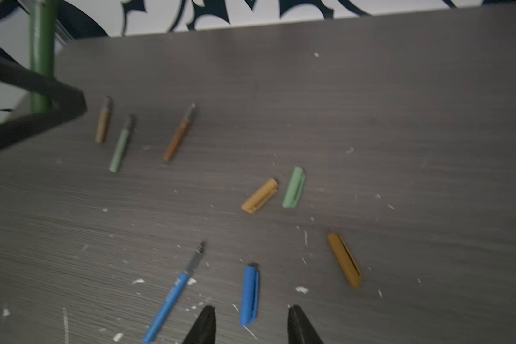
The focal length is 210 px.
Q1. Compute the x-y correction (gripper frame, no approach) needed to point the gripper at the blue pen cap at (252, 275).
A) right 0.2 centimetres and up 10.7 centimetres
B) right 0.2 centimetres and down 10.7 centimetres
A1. B

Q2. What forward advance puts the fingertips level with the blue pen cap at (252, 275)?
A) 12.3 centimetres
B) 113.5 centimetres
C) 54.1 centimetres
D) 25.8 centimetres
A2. A

